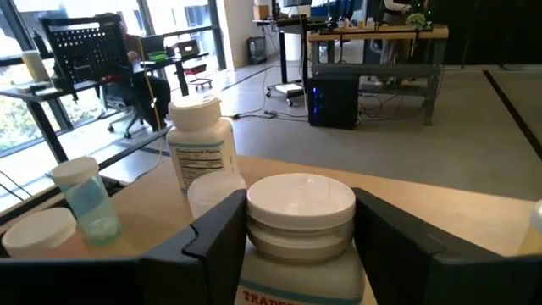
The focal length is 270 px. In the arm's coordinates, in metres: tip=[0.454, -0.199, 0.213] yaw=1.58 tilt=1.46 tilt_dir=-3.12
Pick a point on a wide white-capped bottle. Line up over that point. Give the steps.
Wide white-capped bottle: at (298, 229)
Spot straight below the gripper: (302, 199)
Error right in the image ≈ -0.003 m
Error up in the image ≈ -0.025 m
Image right, in the arm's axes = (cos(yaw), sin(yaw)) = (cos(1.58), sin(1.58)) = (-0.009, 1.000)
Image up, in the arm's axes = (-sin(yaw), cos(yaw)) = (-1.000, -0.009)
Move = error right × image right + error up × image up = -0.003 × (-0.009, 1.000) + (-0.025) × (-1.000, -0.009) = (0.025, -0.003) m
Goal = tip + move = (0.454, -0.199) + (0.025, -0.003) = (0.479, -0.202) m
Distance to move = √(0.025² + (-0.003)²) = 0.025 m
Already lined up (within 0.02 m)? 0.025 ≥ 0.02, so no
